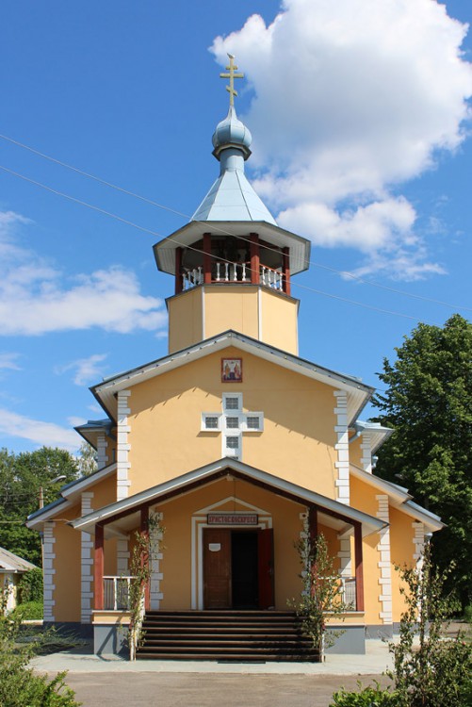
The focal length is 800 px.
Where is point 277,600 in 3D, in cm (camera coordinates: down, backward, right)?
(537, -1731, 90)

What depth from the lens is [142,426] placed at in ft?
58.7

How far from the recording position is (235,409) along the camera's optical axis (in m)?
18.0

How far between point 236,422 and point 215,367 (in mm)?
1367

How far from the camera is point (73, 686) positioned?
11945mm

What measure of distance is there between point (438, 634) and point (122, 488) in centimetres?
1036

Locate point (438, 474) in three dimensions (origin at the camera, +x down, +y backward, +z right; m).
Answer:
(4.28, -28.19, 7.16)

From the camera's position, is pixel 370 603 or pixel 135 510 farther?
pixel 370 603

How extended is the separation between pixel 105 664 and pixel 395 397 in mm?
19379

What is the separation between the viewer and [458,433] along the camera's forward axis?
30.1 metres

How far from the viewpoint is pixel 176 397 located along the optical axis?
59.3 ft

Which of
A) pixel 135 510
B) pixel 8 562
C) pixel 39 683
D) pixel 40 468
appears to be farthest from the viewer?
pixel 40 468

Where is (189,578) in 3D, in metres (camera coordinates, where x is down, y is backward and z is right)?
(4.89, -17.36, -1.00)

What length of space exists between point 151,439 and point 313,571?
15.6 feet

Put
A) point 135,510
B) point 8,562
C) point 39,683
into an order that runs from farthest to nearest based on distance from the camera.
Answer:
1. point 8,562
2. point 135,510
3. point 39,683

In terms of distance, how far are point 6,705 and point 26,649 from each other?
675 millimetres

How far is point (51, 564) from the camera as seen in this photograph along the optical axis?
20359 mm

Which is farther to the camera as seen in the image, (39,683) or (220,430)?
(220,430)

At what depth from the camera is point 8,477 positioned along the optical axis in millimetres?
66312

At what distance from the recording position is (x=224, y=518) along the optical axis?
17562mm

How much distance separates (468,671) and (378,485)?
11.8 m

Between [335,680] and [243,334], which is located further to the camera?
[243,334]

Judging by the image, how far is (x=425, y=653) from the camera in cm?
816
